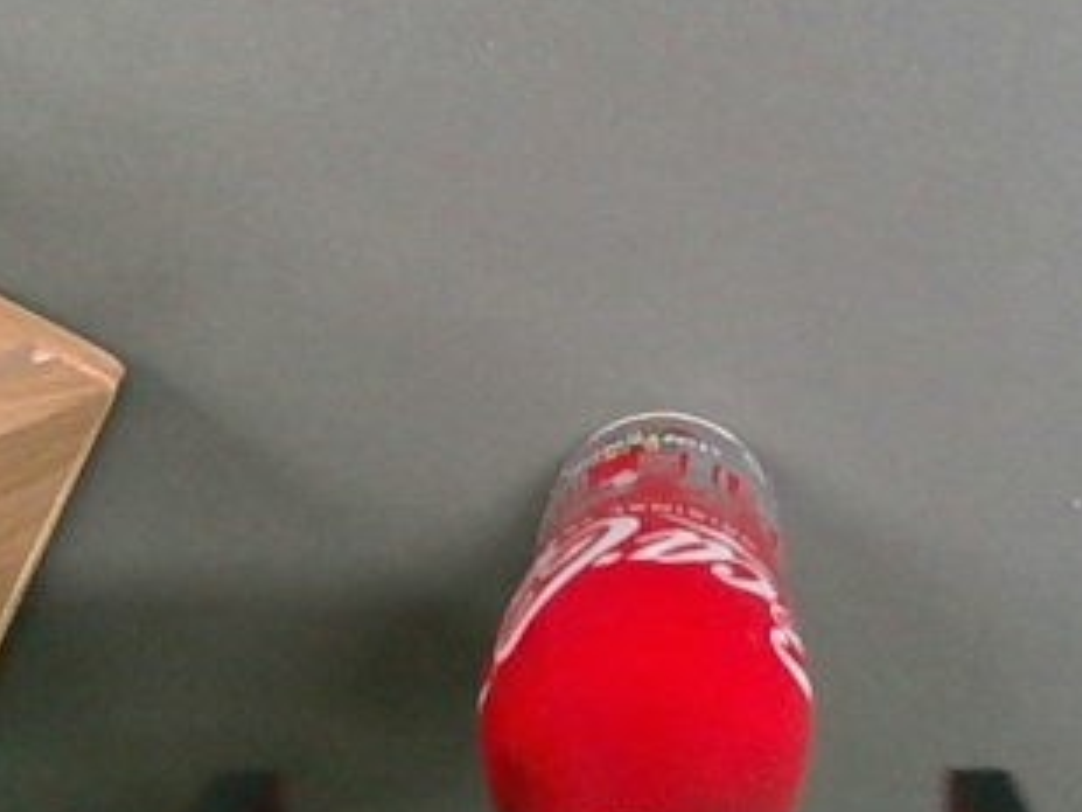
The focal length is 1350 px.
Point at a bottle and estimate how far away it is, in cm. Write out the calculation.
Pixel: (646, 701)
Edges: (491, 789), (796, 789)
Size in the image = 796 - 491 = 305 px
Real size ≈ 4.3 cm
Depth = focal length * real size / size in the image = 1350 * 4.3 / 305 = 19.0 cm
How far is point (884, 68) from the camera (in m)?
0.30
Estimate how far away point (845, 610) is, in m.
0.32
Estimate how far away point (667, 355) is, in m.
0.31
